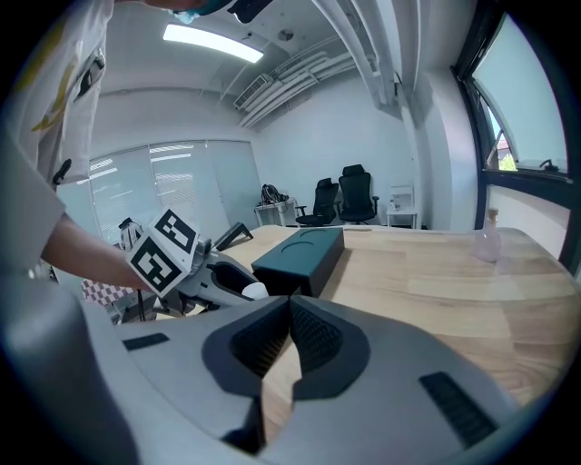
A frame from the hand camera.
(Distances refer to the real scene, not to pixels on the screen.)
Going straight from the spot at pixel (172, 232) to the spot at pixel (320, 150) covers 2.74 m.
In the real scene, the spot at pixel (262, 205) and the spot at pixel (386, 265) are separated by 2.87 m, point to point.
The photo places the spot at pixel (273, 189) at a depth of 2.75 m.
Of the spot at pixel (172, 232) and the spot at pixel (248, 127), the more distant from the viewpoint is the spot at pixel (248, 127).
In this image, the depth of the spot at pixel (320, 150) is roughly 2.33 m.
